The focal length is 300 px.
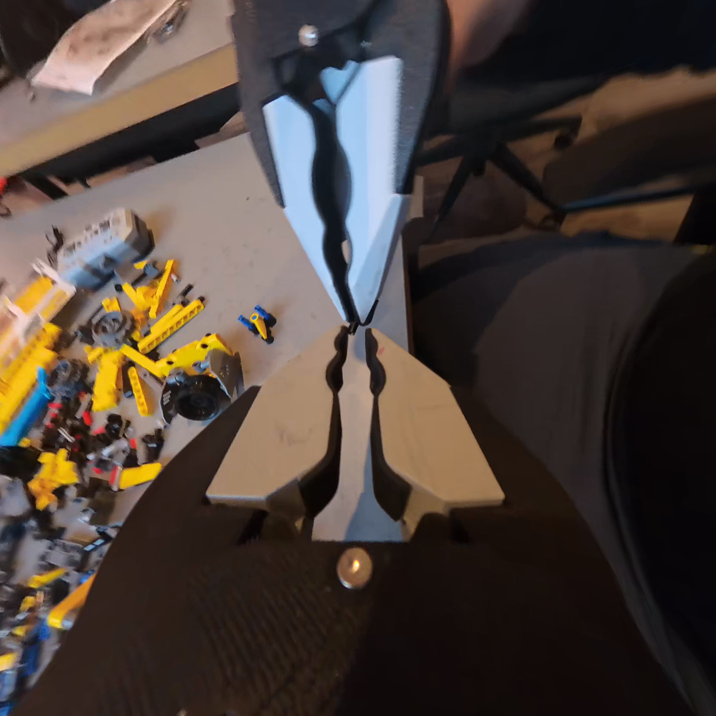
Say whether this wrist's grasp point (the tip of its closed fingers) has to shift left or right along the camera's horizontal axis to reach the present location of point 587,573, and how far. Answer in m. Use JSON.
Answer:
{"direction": "right", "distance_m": 0.041}

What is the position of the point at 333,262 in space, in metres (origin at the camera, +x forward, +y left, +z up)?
(0.149, 0.012, 0.047)

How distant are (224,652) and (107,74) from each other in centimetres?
62.5

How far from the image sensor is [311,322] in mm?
250

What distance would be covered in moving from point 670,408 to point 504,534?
21.2 centimetres

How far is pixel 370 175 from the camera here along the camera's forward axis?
0.391 feet

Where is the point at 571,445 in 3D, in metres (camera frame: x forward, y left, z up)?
(0.239, -0.170, -0.070)

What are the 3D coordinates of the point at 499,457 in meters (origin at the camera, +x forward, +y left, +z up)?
(0.073, -0.034, -0.024)

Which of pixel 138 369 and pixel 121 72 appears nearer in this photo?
pixel 138 369

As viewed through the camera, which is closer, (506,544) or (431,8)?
(506,544)

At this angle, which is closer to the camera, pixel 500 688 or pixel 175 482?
pixel 500 688

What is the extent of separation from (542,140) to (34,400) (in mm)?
1514

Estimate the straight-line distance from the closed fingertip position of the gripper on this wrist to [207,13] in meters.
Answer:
0.506

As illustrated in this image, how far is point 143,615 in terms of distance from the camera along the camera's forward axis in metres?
0.045

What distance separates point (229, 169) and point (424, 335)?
0.320 meters

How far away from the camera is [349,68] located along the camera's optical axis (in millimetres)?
122

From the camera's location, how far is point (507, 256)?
31.9cm

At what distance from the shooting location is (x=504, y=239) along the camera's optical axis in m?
0.342

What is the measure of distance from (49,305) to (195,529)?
47.5 centimetres

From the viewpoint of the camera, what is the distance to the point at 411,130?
0.349 feet

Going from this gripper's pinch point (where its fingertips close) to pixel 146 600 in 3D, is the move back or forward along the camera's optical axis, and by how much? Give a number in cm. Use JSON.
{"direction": "back", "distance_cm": 10.3}

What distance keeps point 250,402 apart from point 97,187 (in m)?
0.607

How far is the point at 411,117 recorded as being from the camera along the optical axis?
0.105 metres

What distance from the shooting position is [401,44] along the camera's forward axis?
98mm

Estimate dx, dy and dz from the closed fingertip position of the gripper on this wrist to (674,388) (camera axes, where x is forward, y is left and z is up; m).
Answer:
(0.038, -0.201, -0.034)

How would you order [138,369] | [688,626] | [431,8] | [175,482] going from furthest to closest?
1. [138,369]
2. [688,626]
3. [431,8]
4. [175,482]

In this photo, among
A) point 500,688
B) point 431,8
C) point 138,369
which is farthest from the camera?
point 138,369
